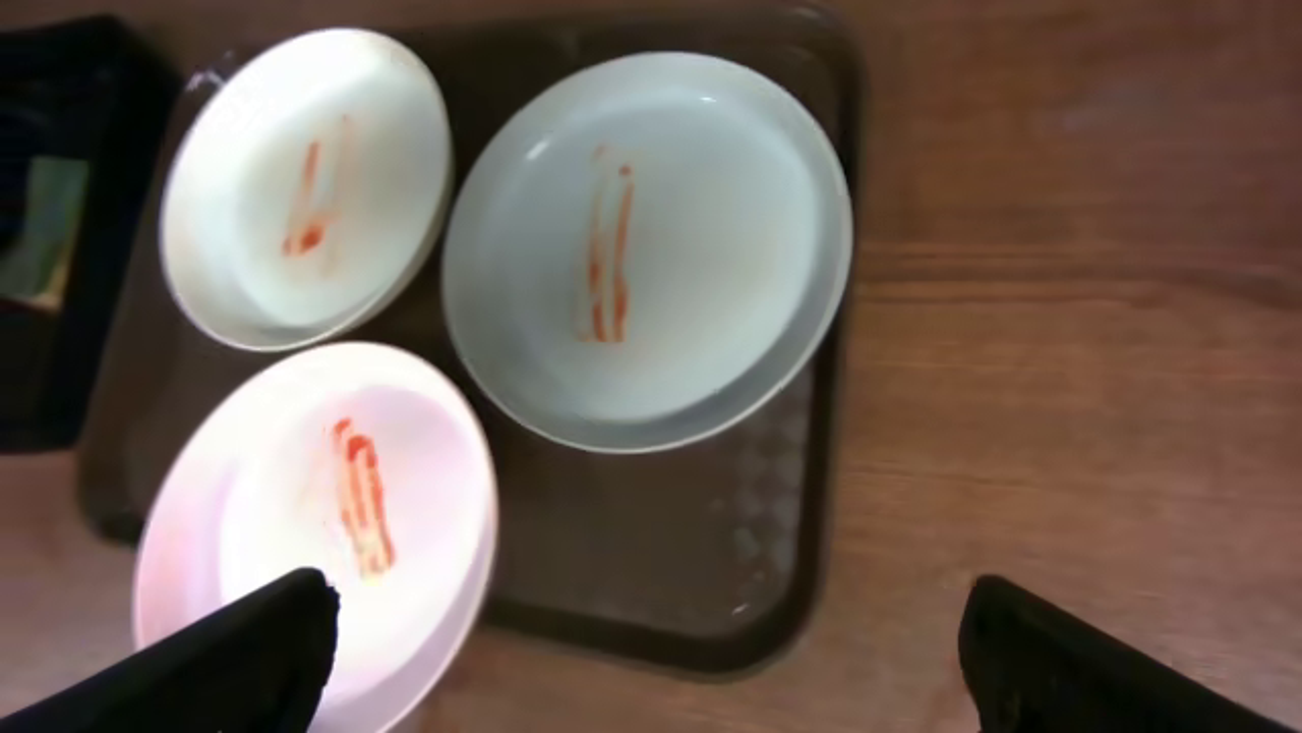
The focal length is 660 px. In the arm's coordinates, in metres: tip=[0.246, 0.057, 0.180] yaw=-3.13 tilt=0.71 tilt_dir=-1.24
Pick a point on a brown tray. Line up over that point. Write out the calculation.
Brown tray: at (658, 571)
Going straight down, the gripper lands at: (766, 552)
Gap right in the image ≈ -0.046 m
Gap up in the image ≈ -0.007 m
Image right, in the arm's axes = (cos(yaw), sin(yaw)) = (cos(-3.13), sin(-3.13)) = (-1.000, -0.012)
Image up, in the arm's axes = (-sin(yaw), cos(yaw)) = (0.012, -1.000)
Move = gap right × image right + gap up × image up = -0.046 × (-1.000, -0.012) + (-0.007) × (0.012, -1.000) = (0.046, 0.008) m
Target = tip + move = (0.246, 0.057) + (0.046, 0.008) = (0.292, 0.065) m
Distance to move = √(0.046² + 0.008²) = 0.047 m
Lined up before the move (within 0.02 m)? 0.047 ≥ 0.02, so no
